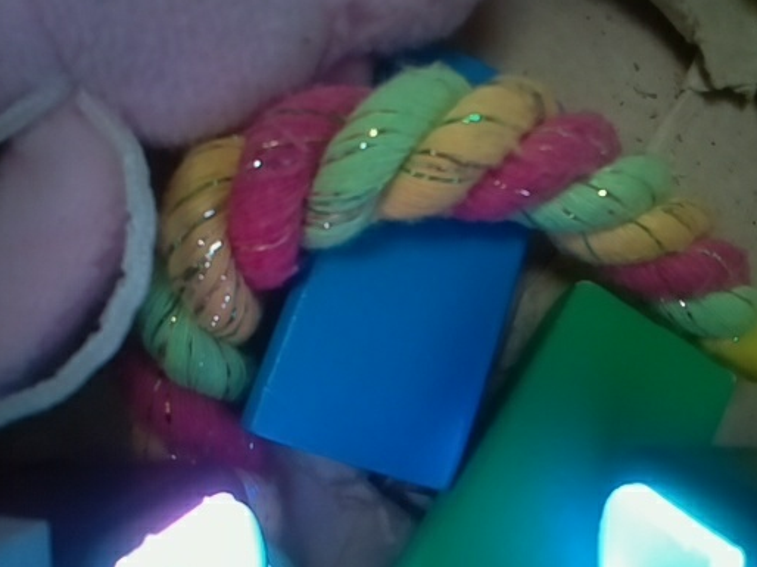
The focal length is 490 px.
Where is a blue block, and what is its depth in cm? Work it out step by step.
Pixel: (385, 343)
Edges: (289, 297), (490, 365)
Apparent size = sqrt((490 - 289)^2 + (365 - 297)^2) = 212 px
Physical size: about 3.1 cm
Distance = focal length * physical size / apparent size = 490 * 3.1 / 212 = 7.2 cm
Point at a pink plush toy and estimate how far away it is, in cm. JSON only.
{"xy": [97, 61], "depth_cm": 4.9}
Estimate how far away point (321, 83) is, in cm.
6.3
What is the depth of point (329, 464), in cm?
8.0
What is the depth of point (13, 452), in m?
0.075
